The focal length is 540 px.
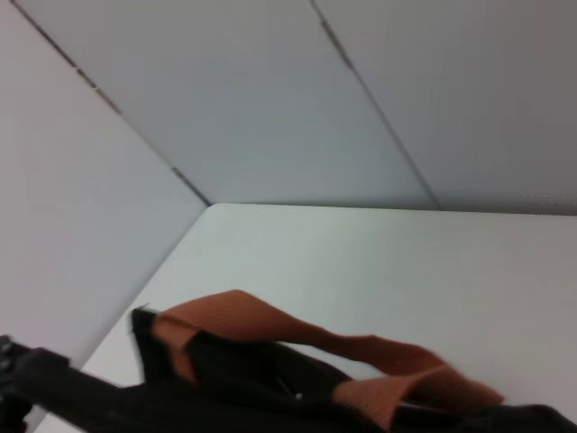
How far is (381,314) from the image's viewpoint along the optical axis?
1.527ft

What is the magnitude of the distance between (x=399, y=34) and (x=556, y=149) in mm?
137

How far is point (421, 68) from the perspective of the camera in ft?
1.29

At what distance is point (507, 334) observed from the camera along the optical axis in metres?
0.38

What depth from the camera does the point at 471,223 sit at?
0.47 m

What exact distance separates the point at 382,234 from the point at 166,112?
31.0 cm

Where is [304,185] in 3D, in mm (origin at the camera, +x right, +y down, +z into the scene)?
(11, -38, 629)

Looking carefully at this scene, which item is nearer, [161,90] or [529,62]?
[529,62]

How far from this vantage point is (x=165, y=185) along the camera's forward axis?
790mm

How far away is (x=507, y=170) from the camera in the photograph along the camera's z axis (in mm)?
434

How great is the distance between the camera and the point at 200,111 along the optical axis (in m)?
0.62

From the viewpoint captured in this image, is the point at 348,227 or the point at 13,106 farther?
the point at 13,106

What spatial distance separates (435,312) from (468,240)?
7.3 cm

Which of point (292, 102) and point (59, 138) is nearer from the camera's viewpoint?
point (292, 102)

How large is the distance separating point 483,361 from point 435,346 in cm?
3.9

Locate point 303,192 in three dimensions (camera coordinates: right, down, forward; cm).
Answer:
(1.0, -3.0, 64.4)

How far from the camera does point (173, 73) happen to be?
1.927 ft
